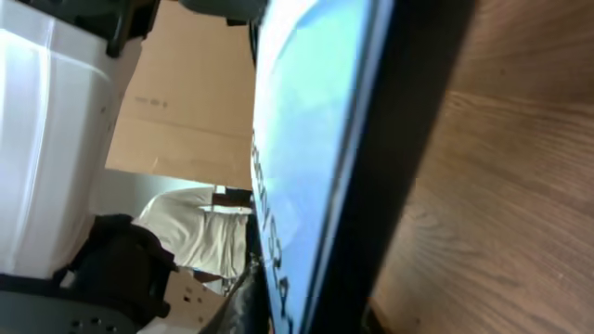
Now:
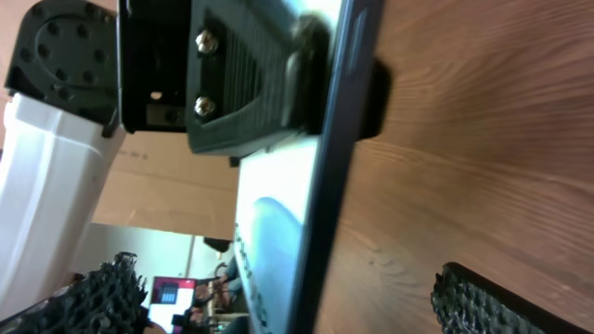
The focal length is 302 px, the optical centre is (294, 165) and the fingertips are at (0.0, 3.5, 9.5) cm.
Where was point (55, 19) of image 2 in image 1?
out of view
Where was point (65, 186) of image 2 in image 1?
[70, 118]
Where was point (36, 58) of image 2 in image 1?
out of view
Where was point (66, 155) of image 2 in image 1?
[68, 80]
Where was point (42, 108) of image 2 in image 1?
[30, 15]
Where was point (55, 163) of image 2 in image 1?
[56, 90]
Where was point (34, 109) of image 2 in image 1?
[21, 16]
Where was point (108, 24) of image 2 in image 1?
out of view
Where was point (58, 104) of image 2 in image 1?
[48, 10]
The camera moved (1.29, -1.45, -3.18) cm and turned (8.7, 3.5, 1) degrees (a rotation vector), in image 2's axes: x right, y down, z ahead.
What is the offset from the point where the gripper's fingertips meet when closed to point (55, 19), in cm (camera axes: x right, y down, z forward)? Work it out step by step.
In image 1: out of view, so can't triangulate
Depth ≈ 16.6 cm
Right of the camera ≈ -13.3 cm
Down from the camera ≈ -8.1 cm
From the fingertips = (right, down, depth) - fingertips = (-13.3, -8.1, 16.6) - (0.0, 3.5, 9.5) = (-13.3, -11.6, 7.1) cm
Between the fingers? no
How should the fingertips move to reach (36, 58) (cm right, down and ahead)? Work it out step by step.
In image 1: out of view, so can't triangulate
Depth ≈ 16.9 cm
Right of the camera ≈ -14.6 cm
Down from the camera ≈ -6.1 cm
From the fingertips = (right, down, depth) - fingertips = (-14.6, -6.1, 16.9) - (0.0, 3.5, 9.5) = (-14.6, -9.6, 7.4) cm
Between the fingers? no
